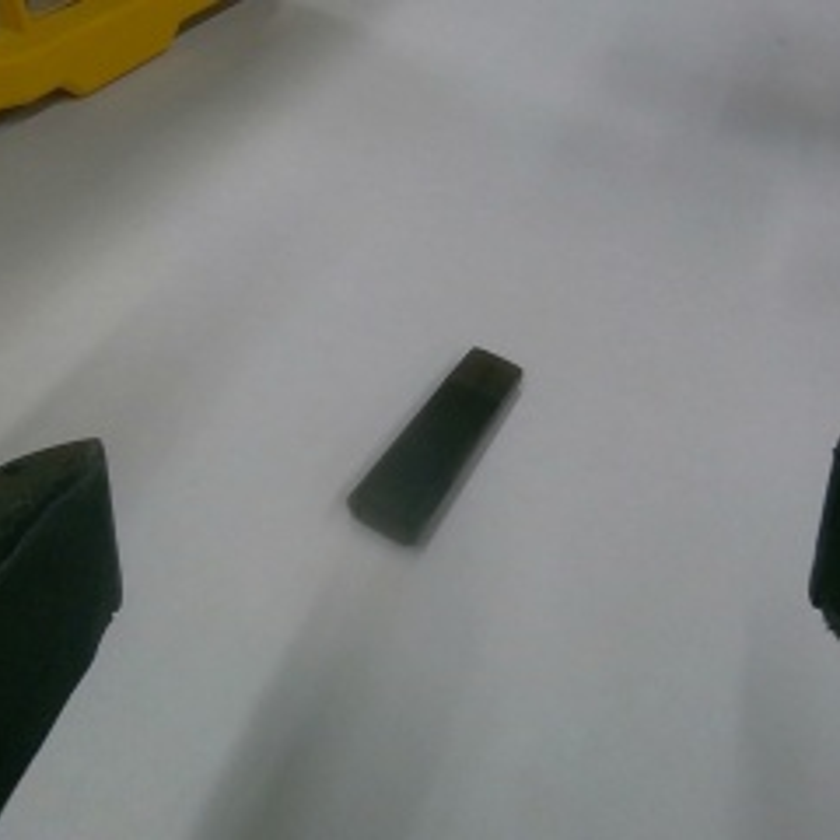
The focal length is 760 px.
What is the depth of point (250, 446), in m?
0.190
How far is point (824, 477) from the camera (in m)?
0.202
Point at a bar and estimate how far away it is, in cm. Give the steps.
Pixel: (435, 442)
Endpoints: (410, 423), (469, 467)
Apparent size = √((469 − 410)² + (467 − 423)²) = 74 px
True size ≈ 1.8 cm
Distance from the camera = focal length × true size / apparent size = 760 × 1.8 / 74 = 18.5 cm
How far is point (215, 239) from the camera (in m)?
0.238
